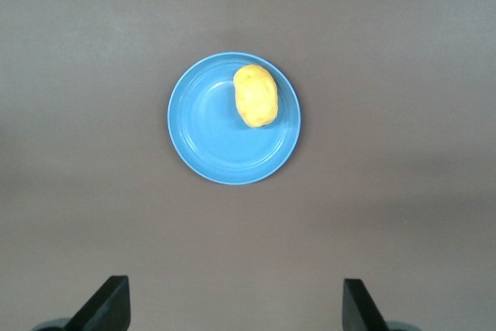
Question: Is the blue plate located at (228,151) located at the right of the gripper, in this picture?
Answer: No

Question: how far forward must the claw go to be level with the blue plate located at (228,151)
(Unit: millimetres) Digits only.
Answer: 414

